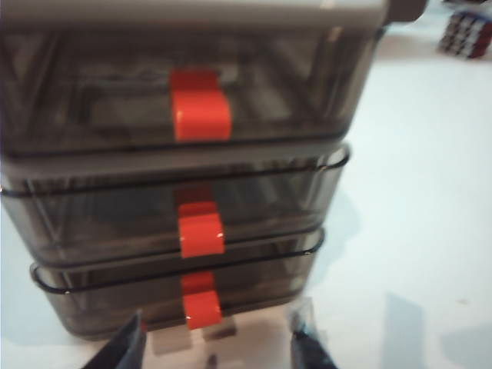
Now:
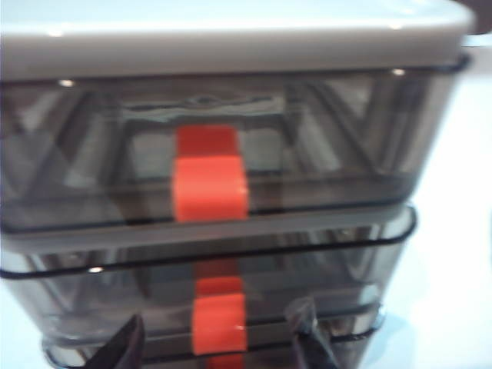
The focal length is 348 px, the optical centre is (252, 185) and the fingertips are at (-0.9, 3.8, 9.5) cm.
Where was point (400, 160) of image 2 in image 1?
[339, 104]
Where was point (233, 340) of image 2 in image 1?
[214, 246]
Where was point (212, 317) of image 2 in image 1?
[195, 229]
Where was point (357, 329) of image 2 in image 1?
[307, 246]
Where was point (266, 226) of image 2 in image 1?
[239, 155]
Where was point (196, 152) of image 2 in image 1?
[187, 87]
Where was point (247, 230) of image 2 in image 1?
[225, 157]
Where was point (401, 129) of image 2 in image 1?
[339, 80]
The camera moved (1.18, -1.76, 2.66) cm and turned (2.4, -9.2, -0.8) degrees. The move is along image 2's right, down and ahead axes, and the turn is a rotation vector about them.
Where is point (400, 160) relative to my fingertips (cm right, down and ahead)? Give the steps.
Same point in image 1: (339, 104)
Lens distortion: small
Corrected for the turn = (339, 104) rotated by (-2.4, 9.2, 0.8) degrees = (401, 117)
Shift in y = 117 - 160 = -43 px
Pixels from centre = 117 - 185 = -68 px
Depth = (focal length * move down - pixels from centre * move ahead) / shift = (348 * (-1.76) - (-68) * 2.66) / (-43) = (-612.48 - (-180.88)) / (-43) = -431.6 / (-43) = 10.0 cm
Right of the camera = (x - centre x) * depth / focal length = (400 - 252) * 10.0 / 348 = 4.3 cm
Down from the camera = (y - centre y) * depth / focal length = (160 - 185) * 10.0 / 348 = -0.7 cm
Offset = (right, down, depth) - fingertips = (4.3, -0.7, 10.0) - (-0.9, 3.8, 9.5) = (5.2, -4.5, 0.5) cm
Between the fingers? no
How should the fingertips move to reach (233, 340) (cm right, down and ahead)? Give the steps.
Same point in image 1: (214, 246)
Lens distortion: small
Corrected for the turn = (214, 246) rotated by (-2.4, 9.2, 0.8) degrees = (269, 261)
Shift in y = 261 - 340 = -79 px
Pixels from centre = 261 - 185 = 76 px
Depth = (focal length * move down - pixels from centre * move ahead) / shift = (348 * (-1.76) - 76 * 2.66) / (-79) = (-612.48 - 202.16) / (-79) = -814.64 / (-79) = 10.3 cm
Right of the camera = (x - centre x) * depth / focal length = (233 - 252) * 10.3 / 348 = -0.6 cm
Down from the camera = (y - centre y) * depth / focal length = (340 - 185) * 10.3 / 348 = 4.6 cm
Offset = (right, down, depth) - fingertips = (-0.6, 4.6, 10.3) - (-0.9, 3.8, 9.5) = (0.3, 0.8, 0.8) cm
Between the fingers? maybe
